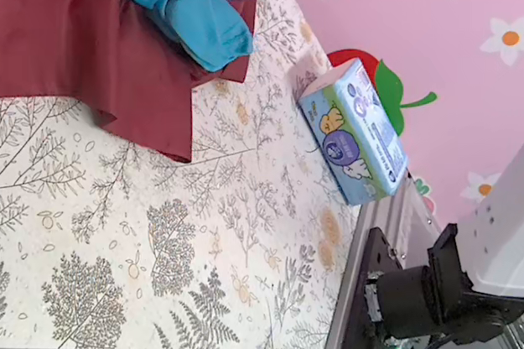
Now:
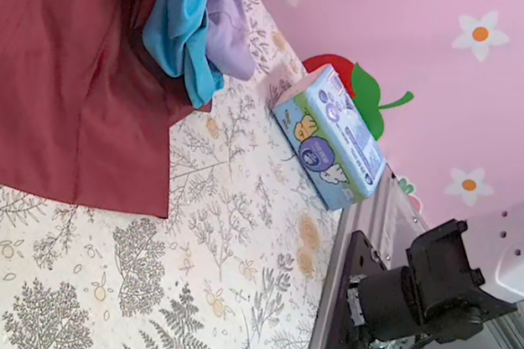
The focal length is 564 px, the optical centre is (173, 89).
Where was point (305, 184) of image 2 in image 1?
[327, 177]
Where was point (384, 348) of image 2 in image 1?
[397, 346]
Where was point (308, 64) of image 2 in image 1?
[334, 57]
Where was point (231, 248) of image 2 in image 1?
[257, 236]
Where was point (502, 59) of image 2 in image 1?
out of view
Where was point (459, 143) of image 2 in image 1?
[479, 147]
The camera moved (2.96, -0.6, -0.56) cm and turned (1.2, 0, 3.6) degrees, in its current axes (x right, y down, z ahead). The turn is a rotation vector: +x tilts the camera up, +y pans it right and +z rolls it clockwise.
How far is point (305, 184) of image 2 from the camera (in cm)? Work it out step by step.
In image 1: (327, 177)
Lens distortion: small, but non-square pixels can throw off triangulation
Depth: about 63.0 cm
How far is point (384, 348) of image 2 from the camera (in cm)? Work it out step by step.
In image 1: (397, 346)
Lens distortion: small, but non-square pixels can throw off triangulation
Depth: about 57.6 cm
